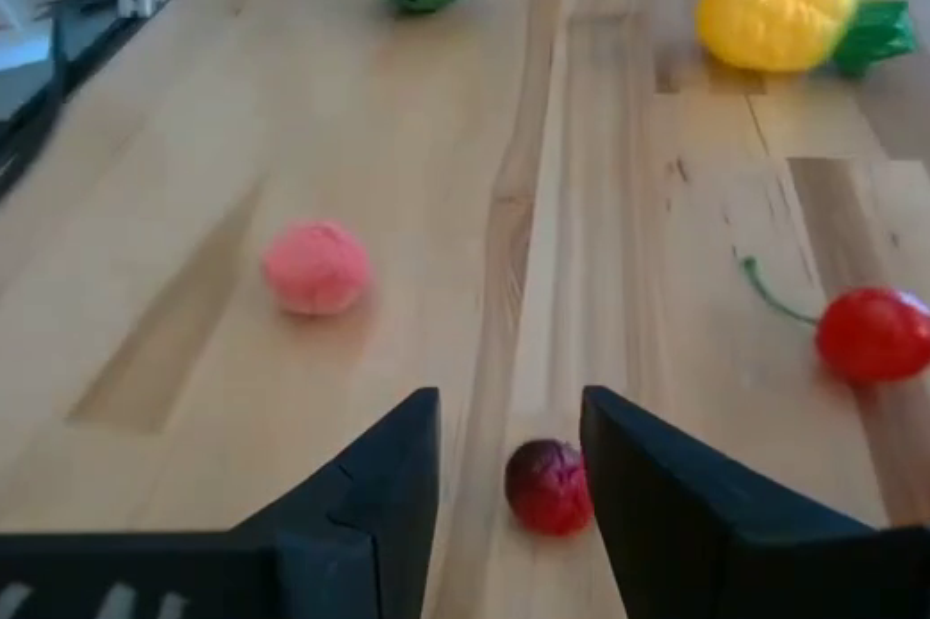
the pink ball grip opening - 0.03 m
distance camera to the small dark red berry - 0.13 m
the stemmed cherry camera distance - 0.14 m
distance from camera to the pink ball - 0.16 m
